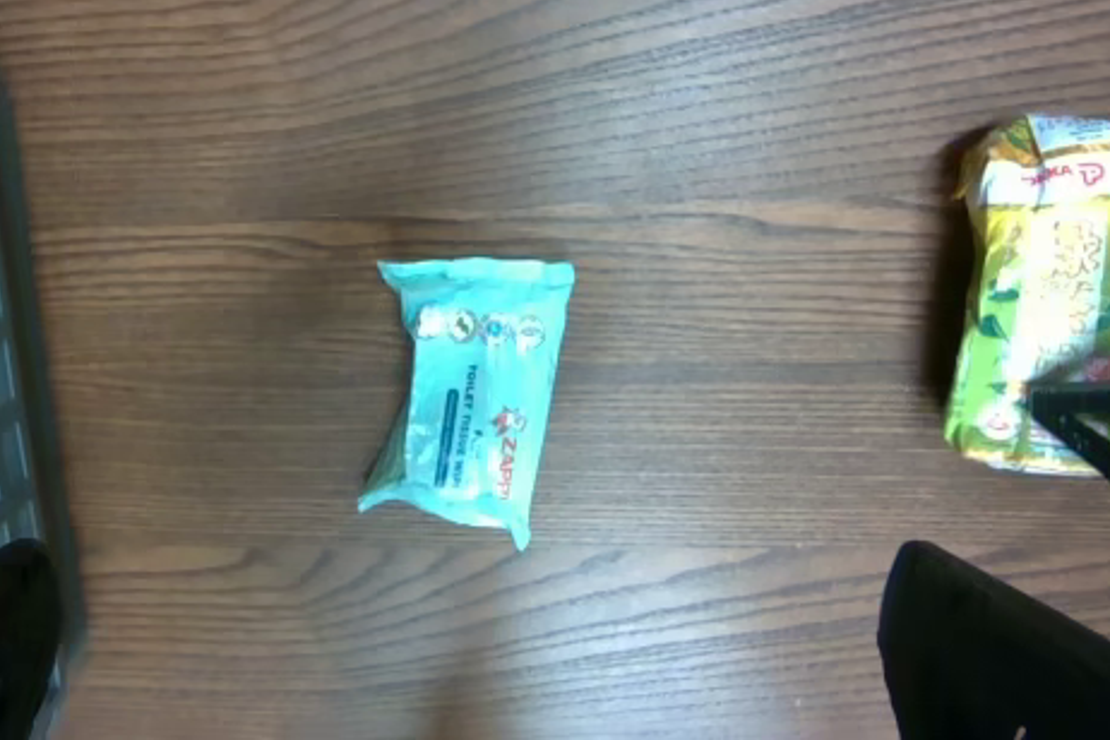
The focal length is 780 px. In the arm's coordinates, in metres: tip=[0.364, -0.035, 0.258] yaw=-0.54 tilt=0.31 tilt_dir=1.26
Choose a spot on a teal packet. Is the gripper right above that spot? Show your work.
Teal packet: pixel (484, 306)
Going straight down, the gripper lands at: (498, 297)
Gap right in the image ~ -0.007 m
Gap up in the image ~ -0.004 m
Image right, in the arm's axes = (cos(yaw), sin(yaw)) = (cos(-0.54), sin(-0.54)) = (0.858, -0.514)
Image up, in the arm's axes = (-sin(yaw), cos(yaw)) = (0.514, 0.858)
Move = gap right * image right + gap up * image up = -0.007 * (0.858, -0.514) + (-0.004) * (0.514, 0.858) = (-0.008, 0.000) m
Goal = tip + move = (0.364, -0.035) + (-0.008, 0.000) = (0.356, -0.035) m
Length of the move = sqrt((-0.008)**2 + 0.000**2) = 0.008 m
Lined up (within 0.02 m)? 0.008 < 0.02, so yes
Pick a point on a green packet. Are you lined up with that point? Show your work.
Green packet: pixel (1048, 191)
Going straight down, the gripper lands at: (498, 297)
Gap right in the image ~ 0.211 m
Gap up in the image ~ 0.048 m
Image right, in the arm's axes = (cos(yaw), sin(yaw)) = (cos(-0.54), sin(-0.54)) = (0.858, -0.514)
Image up, in the arm's axes = (-sin(yaw), cos(yaw)) = (0.514, 0.858)
Move = gap right * image right + gap up * image up = 0.211 * (0.858, -0.514) + 0.048 * (0.514, 0.858) = (0.206, -0.067) m
Goal = tip + move = (0.364, -0.035) + (0.206, -0.067) = (0.570, -0.102) m
Length of the move = sqrt(0.206**2 + (-0.067)**2) = 0.217 m
Lined up (within 0.02 m)? 0.217 >= 0.02, so no
